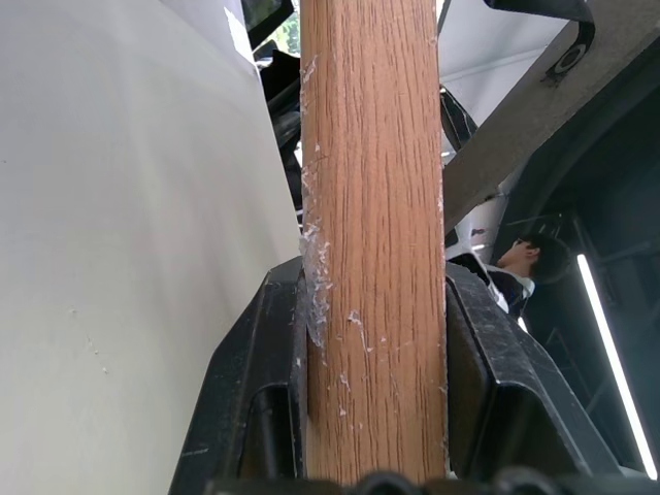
Operator: does pixel (132, 153) sit closer to the lens than pixel (85, 281) does
Robot: No
Operator: Guess how far pixel (126, 140) is from the lens. [meters] Answer in a sentence.
Robot: It's roughly 0.225 meters from the lens.
Operator: Camera-to-pixel (201, 174) range? [meters] Answer in a sentence.
Robot: It's 0.312 meters away.
Operator: I want to know how far pixel (423, 366) is from the camera. [meters] Tell me briefly.
Robot: Estimated at 0.070 meters.
Operator: camera to pixel (137, 208) longer than camera to pixel (452, 372)?
Robot: Yes
Operator: How far do you reckon pixel (126, 140) is from pixel (201, 174)? [meters] Tell me briefly.
Robot: Roughly 0.088 meters in a straight line.
